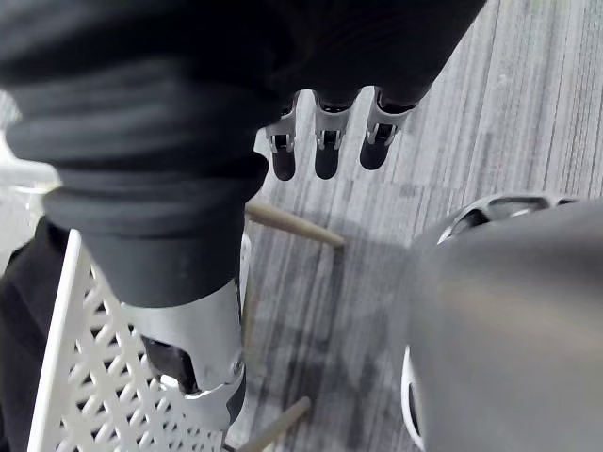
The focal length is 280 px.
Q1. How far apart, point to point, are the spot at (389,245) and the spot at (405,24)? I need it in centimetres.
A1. approx 52.4cm

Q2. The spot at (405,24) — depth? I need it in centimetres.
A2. Depth: 5.8cm.

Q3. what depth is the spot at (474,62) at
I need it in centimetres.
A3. Somewhere near 55.0cm.

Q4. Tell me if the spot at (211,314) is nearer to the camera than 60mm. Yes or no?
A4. No

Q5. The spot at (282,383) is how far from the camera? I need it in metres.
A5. Maybe 0.590m.

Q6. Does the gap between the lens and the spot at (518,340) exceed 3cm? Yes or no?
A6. Yes

